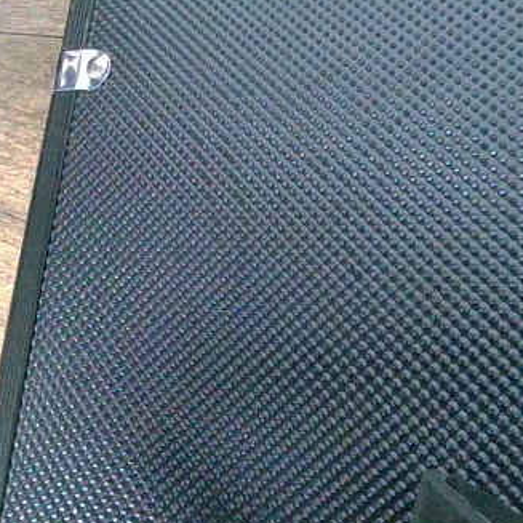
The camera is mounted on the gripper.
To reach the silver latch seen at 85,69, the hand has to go left.
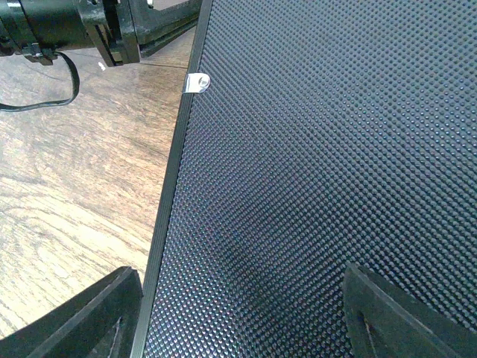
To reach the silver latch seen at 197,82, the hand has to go left.
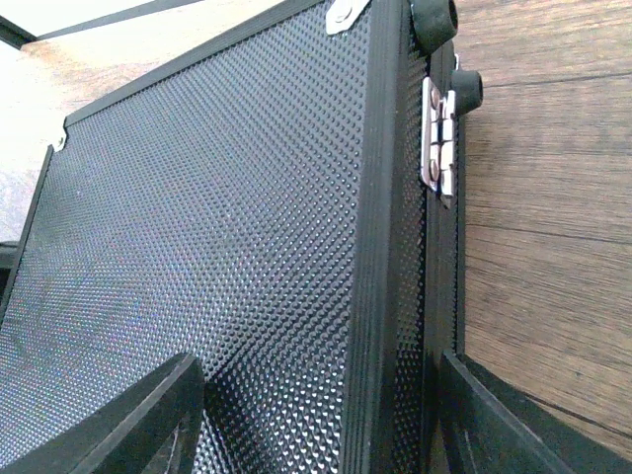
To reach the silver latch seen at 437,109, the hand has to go right.
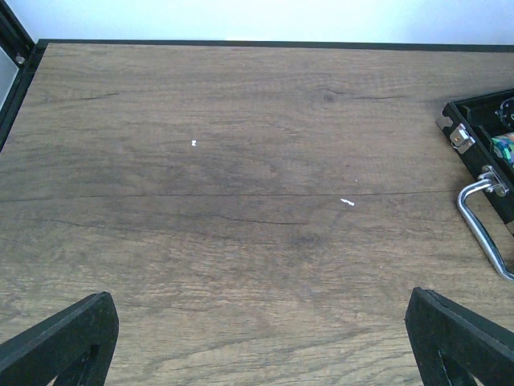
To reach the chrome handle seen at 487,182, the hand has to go right.
